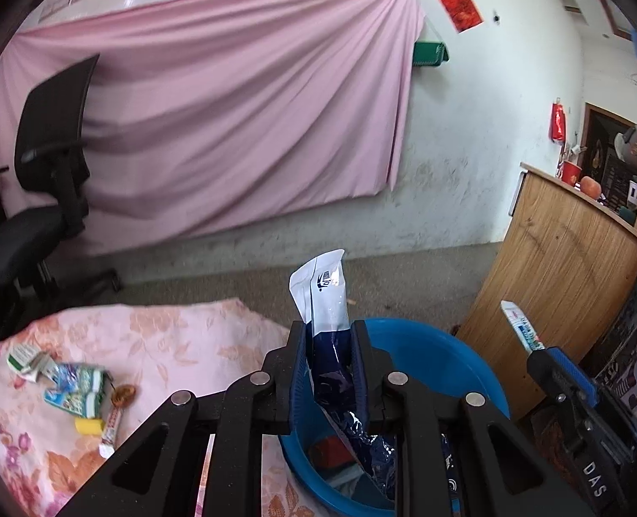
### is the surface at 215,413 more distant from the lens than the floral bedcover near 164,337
No.

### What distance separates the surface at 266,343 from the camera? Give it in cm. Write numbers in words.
Twenty-nine centimetres.

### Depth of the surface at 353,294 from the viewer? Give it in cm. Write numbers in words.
One hundred ten centimetres.

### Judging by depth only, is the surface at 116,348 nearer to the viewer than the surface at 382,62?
Yes.

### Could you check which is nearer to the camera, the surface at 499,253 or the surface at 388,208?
The surface at 499,253.

